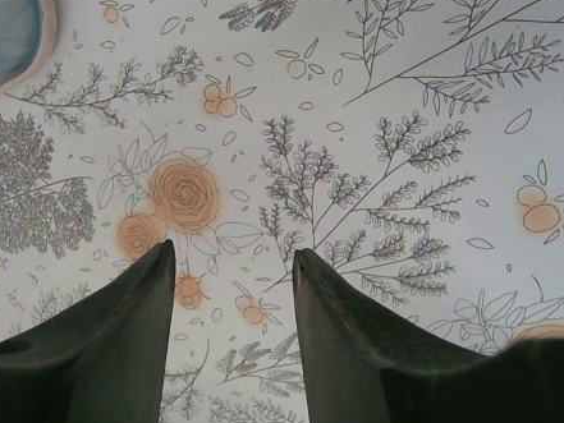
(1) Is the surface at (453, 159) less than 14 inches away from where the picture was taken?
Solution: yes
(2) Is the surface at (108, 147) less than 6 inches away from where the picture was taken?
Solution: no
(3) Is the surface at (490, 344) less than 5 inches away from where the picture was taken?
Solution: no
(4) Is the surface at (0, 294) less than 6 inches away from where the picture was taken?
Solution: no
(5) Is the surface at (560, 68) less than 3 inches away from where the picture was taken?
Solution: no
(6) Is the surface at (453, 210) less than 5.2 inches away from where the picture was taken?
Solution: no
